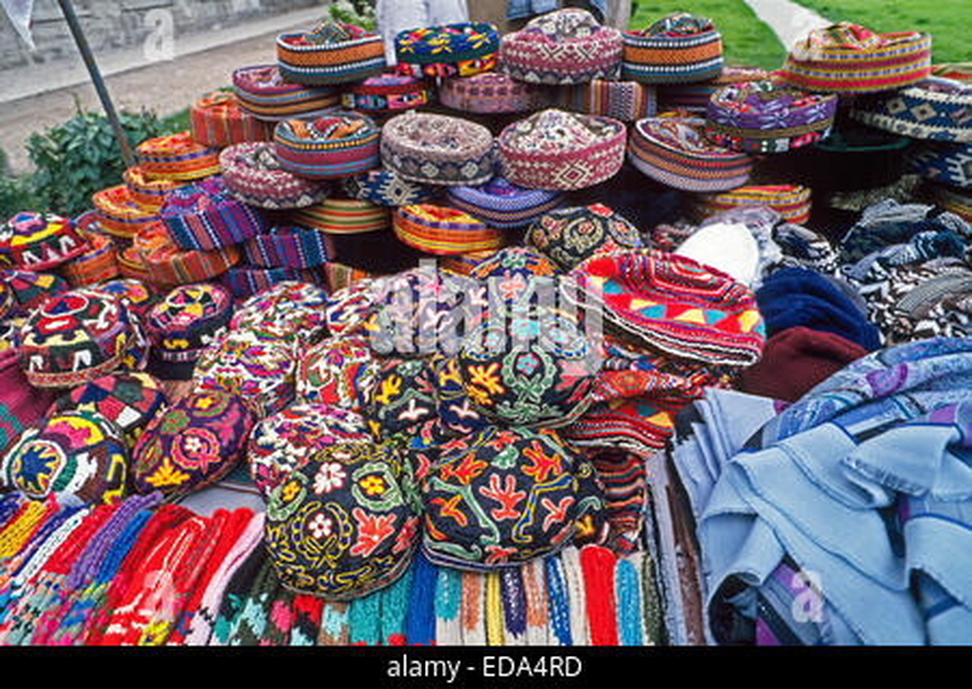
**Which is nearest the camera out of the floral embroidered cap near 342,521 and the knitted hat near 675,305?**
Closer: the floral embroidered cap

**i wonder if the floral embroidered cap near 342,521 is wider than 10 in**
no

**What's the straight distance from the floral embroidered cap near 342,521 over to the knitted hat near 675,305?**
I get 45.8 cm.

